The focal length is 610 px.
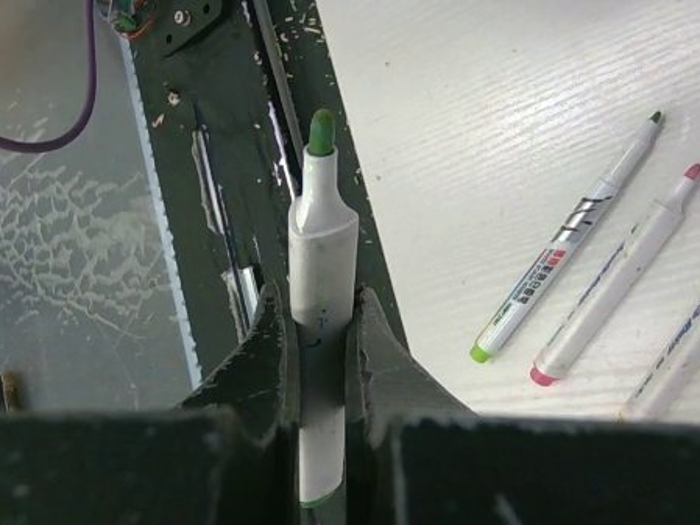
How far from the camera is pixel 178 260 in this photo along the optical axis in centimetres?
41.7

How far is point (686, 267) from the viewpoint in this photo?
0.789 feet

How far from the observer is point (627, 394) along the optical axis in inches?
10.14

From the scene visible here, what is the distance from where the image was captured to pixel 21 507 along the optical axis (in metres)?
0.032

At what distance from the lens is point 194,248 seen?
40.7 cm

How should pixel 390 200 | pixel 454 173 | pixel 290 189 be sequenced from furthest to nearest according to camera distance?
pixel 290 189
pixel 390 200
pixel 454 173

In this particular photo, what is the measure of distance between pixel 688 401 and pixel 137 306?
355 millimetres

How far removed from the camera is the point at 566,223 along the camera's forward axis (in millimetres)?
259

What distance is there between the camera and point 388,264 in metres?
0.324

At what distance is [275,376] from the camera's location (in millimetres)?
91

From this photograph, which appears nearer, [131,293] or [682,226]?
[682,226]

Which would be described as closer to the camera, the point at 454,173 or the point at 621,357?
the point at 621,357

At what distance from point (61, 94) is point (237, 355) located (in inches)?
19.05

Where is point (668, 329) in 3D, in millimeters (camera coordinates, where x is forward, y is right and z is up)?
(247, 127, -27)

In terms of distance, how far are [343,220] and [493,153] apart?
0.632 ft

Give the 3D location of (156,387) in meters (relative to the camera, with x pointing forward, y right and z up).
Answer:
(0.441, -0.140, -0.090)

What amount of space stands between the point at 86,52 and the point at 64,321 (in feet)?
0.731

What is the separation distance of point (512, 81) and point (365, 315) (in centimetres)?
19.5

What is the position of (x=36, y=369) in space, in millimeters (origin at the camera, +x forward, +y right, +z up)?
(542, -281, -96)

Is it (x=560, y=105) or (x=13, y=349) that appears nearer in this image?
(x=560, y=105)

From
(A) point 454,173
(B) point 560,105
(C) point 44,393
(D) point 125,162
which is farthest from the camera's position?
(C) point 44,393

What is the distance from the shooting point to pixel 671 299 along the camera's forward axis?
0.245 m

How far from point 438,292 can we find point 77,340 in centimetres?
33.5
